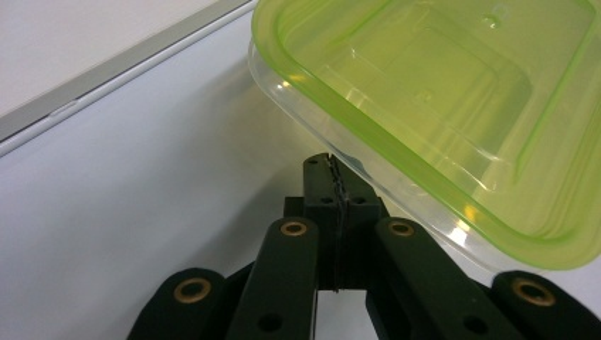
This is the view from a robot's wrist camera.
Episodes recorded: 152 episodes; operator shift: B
Input: depth from camera for pixel (x=70, y=223)
No need to be exact. Tell me briefly.
Output: About 10 cm.
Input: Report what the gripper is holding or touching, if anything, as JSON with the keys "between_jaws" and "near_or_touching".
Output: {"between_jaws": null, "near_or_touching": "clear container with a green lid"}
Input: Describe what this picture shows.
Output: A black robotic gripper with its jaws together is next to a clear container with a translucent green lid on a white surface.
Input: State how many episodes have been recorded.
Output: 152 episodes
Input: What's the camera's distance to the container seen at (x=438, y=106)? No need to be exact. Tell me briefly.
Output: Somewhere near 14 cm.
Input: Camera distance of pixel (x=139, y=271)? No need to be exact. Tell me briefly.
Output: About 10 cm.
